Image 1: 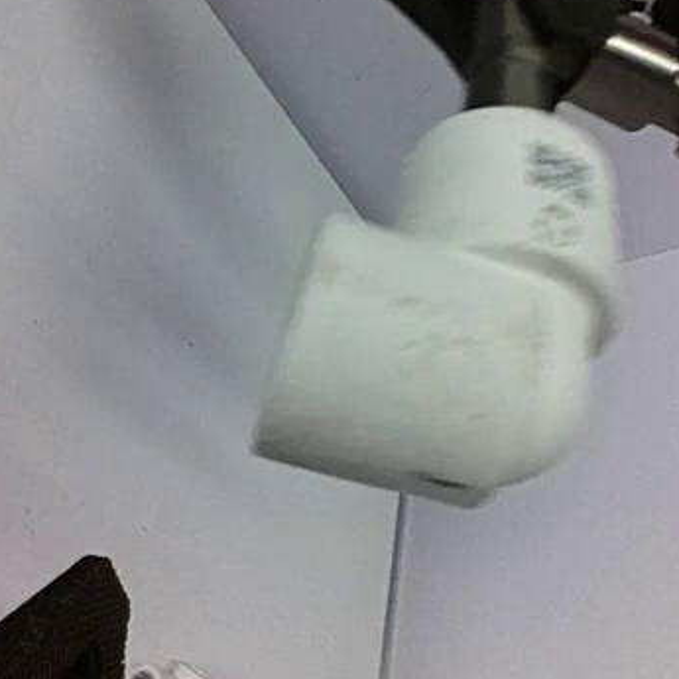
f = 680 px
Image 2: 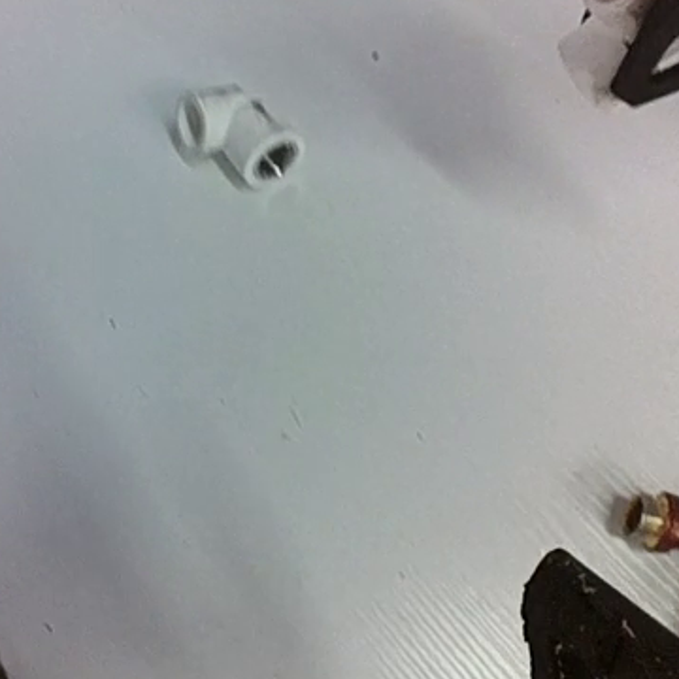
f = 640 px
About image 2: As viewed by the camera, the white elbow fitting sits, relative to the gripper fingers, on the left.
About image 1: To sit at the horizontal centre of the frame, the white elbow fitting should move left.
